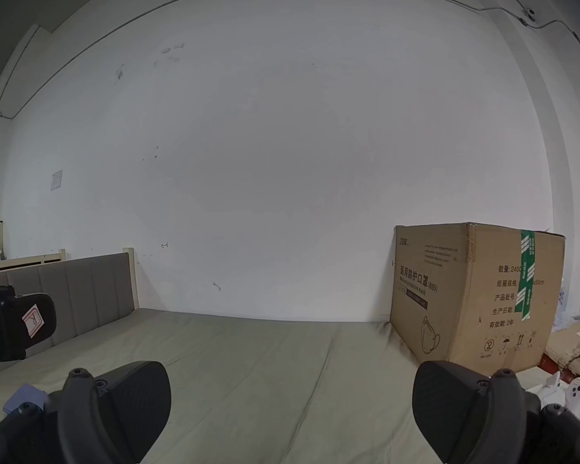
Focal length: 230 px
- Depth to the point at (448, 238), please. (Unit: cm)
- The estimated depth of the point at (448, 238) from the camera is 58.9 cm.
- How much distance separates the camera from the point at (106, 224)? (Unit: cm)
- The estimated depth of the point at (106, 224) from the camera is 126.5 cm.
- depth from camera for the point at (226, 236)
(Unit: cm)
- The estimated depth of the point at (226, 236) from the camera is 117.8 cm.
